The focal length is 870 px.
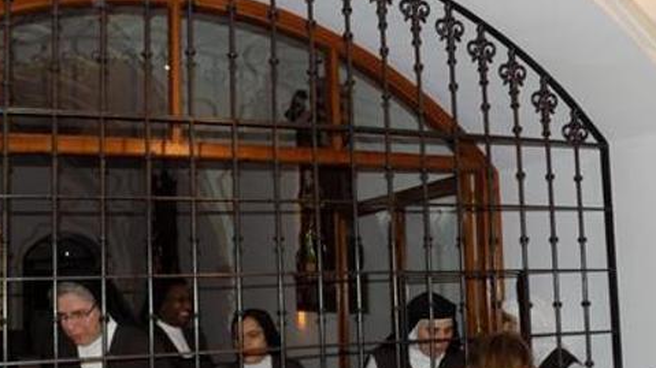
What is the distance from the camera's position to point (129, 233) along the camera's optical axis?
4.85m

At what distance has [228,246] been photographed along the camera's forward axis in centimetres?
512

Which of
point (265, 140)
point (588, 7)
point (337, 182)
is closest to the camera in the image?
point (588, 7)

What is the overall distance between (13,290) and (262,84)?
1600mm

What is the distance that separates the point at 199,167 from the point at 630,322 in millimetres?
1985

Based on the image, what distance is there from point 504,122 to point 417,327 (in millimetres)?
958

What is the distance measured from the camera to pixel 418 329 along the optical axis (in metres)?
3.38

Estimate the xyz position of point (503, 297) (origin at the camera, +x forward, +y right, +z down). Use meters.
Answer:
(3.78, 0.75, 0.49)

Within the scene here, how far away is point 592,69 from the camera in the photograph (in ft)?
10.8

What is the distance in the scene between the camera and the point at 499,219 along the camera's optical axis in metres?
3.86

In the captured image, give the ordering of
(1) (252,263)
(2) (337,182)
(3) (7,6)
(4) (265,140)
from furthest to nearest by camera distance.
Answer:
(1) (252,263) > (2) (337,182) > (4) (265,140) > (3) (7,6)

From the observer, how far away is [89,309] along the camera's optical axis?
2778 millimetres

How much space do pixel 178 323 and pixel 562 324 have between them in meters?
1.58

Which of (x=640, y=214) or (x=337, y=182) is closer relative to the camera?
(x=640, y=214)

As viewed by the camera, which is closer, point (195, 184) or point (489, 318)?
point (195, 184)

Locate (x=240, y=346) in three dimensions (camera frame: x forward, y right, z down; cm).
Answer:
(273, -28, 52)

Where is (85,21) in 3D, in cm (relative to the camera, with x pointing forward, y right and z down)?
(318, -90, -61)

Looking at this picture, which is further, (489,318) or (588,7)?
(489,318)

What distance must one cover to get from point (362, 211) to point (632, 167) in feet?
3.66

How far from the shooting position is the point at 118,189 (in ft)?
16.0

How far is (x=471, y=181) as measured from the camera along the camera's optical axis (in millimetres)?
3832

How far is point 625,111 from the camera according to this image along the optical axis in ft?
11.1

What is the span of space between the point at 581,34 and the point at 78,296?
1.96 meters
